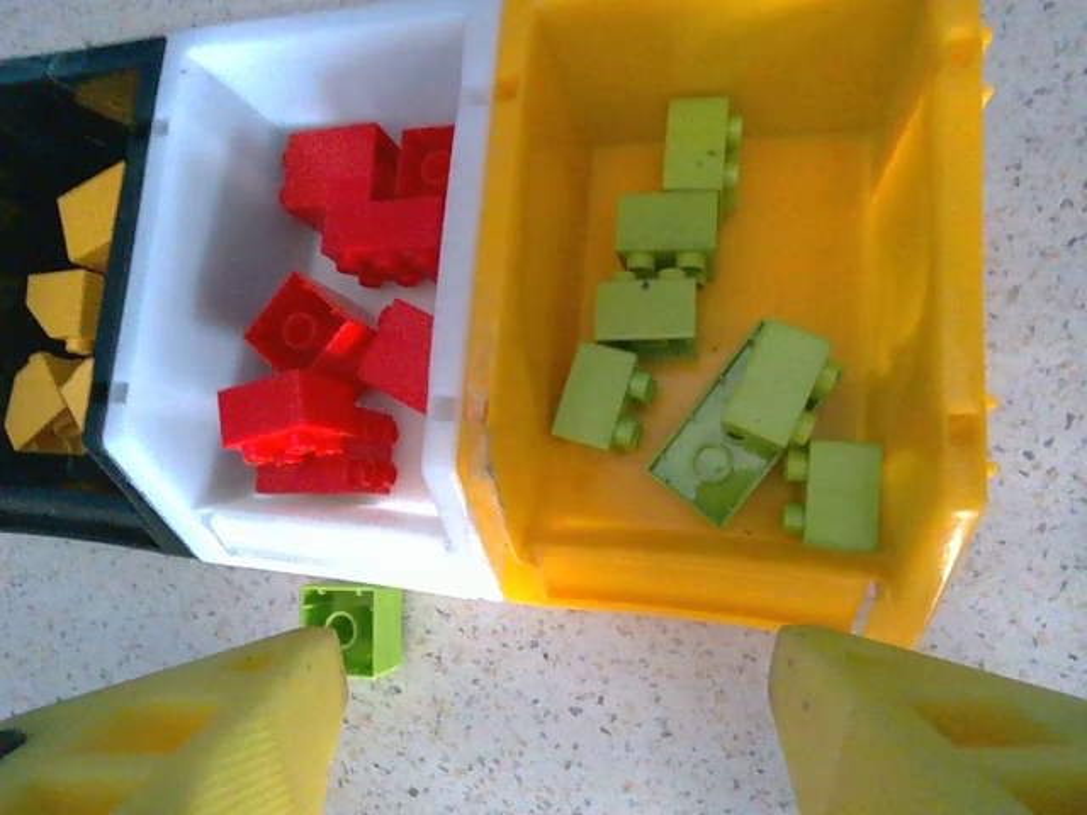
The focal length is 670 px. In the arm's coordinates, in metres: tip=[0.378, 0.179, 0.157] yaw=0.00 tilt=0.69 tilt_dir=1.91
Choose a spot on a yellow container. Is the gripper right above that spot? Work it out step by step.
Yellow container: pixel (851, 241)
Where the gripper would land: (652, 596)
Error right in the picture ≈ 0.069 m
Error up in the picture ≈ 0.115 m
Picture right, in the arm's axes = (cos(yaw), sin(yaw)) = (cos(0.00), sin(0.00)) = (1.000, 0.000)
Picture up, in the arm's axes = (-sin(yaw), cos(yaw)) = (0.000, 1.000)
Move = error right × picture right + error up × picture up = 0.069 × (1.000, 0.000) + 0.115 × (0.000, 1.000) = (0.069, 0.115) m
Target = tip + move = (0.378, 0.179) + (0.069, 0.115) = (0.447, 0.294) m
Distance to move = √(0.069² + 0.115²) = 0.134 m
Lined up (within 0.02 m)? 0.134 ≥ 0.02, so no
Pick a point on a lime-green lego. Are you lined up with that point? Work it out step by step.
Lime-green lego: pixel (364, 615)
Where the gripper would land: (652, 596)
Error right in the picture ≈ -0.105 m
Error up in the picture ≈ -0.010 m
Picture right, in the arm's axes = (cos(yaw), sin(yaw)) = (cos(0.00), sin(0.00)) = (1.000, 0.000)
Picture up, in the arm's axes = (-sin(yaw), cos(yaw)) = (0.000, 1.000)
Move = error right × picture right + error up × picture up = -0.105 × (1.000, 0.000) + (-0.010) × (0.000, 1.000) = (-0.105, -0.010) m
Target = tip + move = (0.378, 0.179) + (-0.105, -0.010) = (0.273, 0.169) m
Distance to move = √((-0.105)² + (-0.010)²) = 0.105 m
Lined up (within 0.02 m)? 0.105 ≥ 0.02, so no
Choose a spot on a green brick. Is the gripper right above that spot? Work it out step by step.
Green brick: pixel (836, 518)
Where the gripper would land: (652, 596)
Error right in the picture ≈ 0.053 m
Error up in the picture ≈ 0.021 m
Picture right, in the arm's axes = (cos(yaw), sin(yaw)) = (cos(0.00), sin(0.00)) = (1.000, 0.000)
Picture up, in the arm's axes = (-sin(yaw), cos(yaw)) = (0.000, 1.000)
Move = error right × picture right + error up × picture up = 0.053 × (1.000, 0.000) + 0.021 × (0.000, 1.000) = (0.053, 0.021) m
Target = tip + move = (0.378, 0.179) + (0.053, 0.021) = (0.431, 0.200) m
Distance to move = √(0.053² + 0.021²) = 0.057 m
Lined up (within 0.02 m)? 0.057 ≥ 0.02, so no
